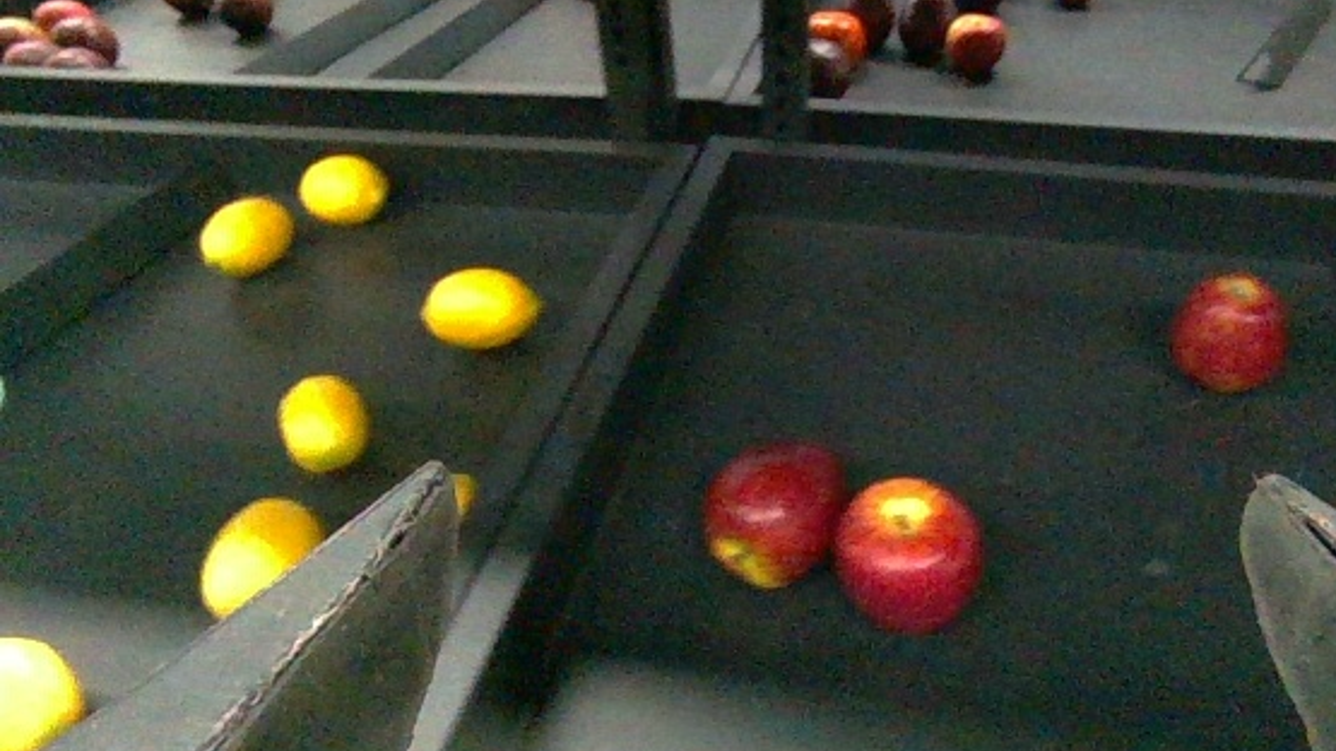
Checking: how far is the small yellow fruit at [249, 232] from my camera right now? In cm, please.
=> 89.9 centimeters
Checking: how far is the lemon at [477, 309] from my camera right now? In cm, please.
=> 76.8 centimeters
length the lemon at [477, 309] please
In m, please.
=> 0.093 meters
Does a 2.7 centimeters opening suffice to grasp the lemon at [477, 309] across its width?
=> No
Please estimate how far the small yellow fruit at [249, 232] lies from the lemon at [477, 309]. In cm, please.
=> 29.7 centimeters
